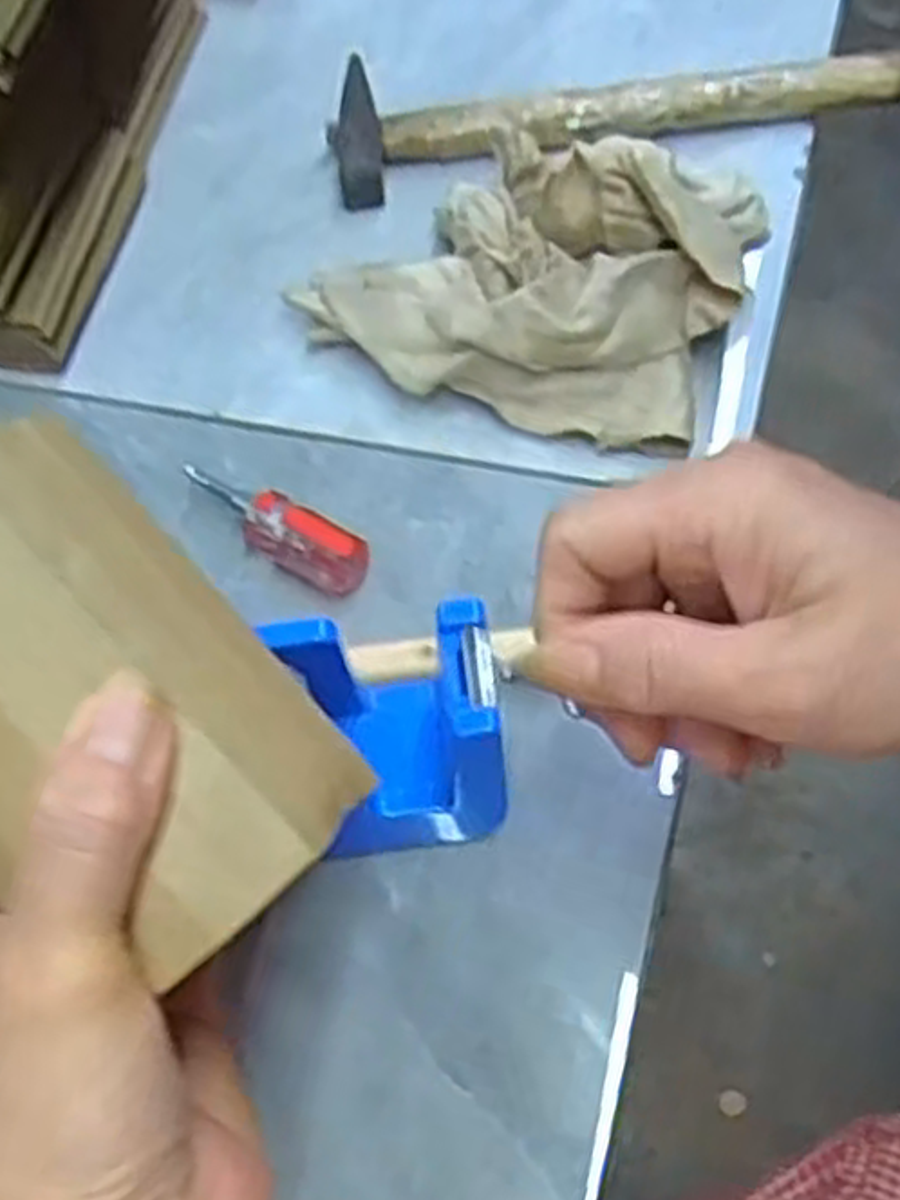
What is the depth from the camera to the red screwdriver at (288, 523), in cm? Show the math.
Edge pixels: (184, 466), (367, 572)
Physical size across the line of sight ≈ 7.6 cm
Apparent size = √((367 − 184)² + (572 − 466)²) = 211 px
Focal length ≈ 1230 px
Distance = focal length × physical size ÷ apparent size = 1230 × 7.6 ÷ 211 = 44.3 cm
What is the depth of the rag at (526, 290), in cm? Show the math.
Edge pixels: (292, 289), (691, 438)
Physical size across the line of sight ≈ 15.8 cm
Apparent size = √((691 − 292)² + (438 − 289)²) = 426 px
Distance = focal length × physical size ÷ apparent size = 1230 × 15.8 ÷ 426 = 45.6 cm
